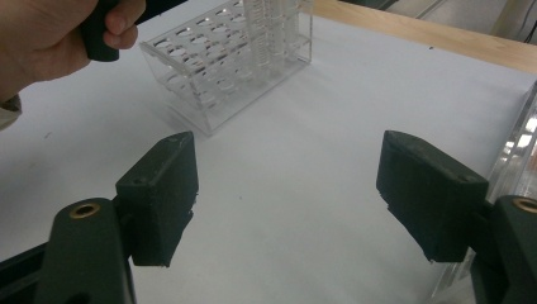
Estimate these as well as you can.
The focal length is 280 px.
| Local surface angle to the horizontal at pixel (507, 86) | 0° |
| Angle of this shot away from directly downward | 40° |
